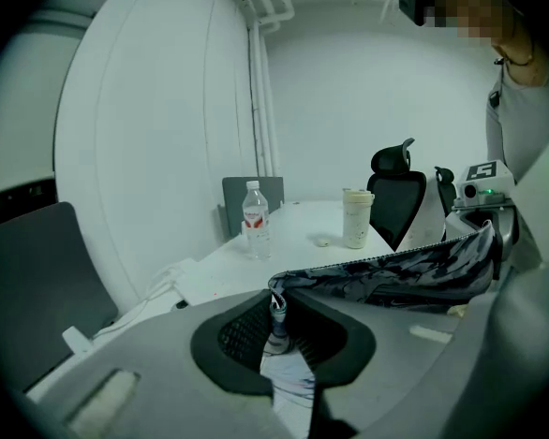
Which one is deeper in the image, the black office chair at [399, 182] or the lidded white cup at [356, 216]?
the black office chair
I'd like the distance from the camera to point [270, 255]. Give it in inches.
17.0 inches
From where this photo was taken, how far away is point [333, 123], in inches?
42.0 inches
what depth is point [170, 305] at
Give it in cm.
23.1 centimetres
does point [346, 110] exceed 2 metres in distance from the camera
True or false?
false
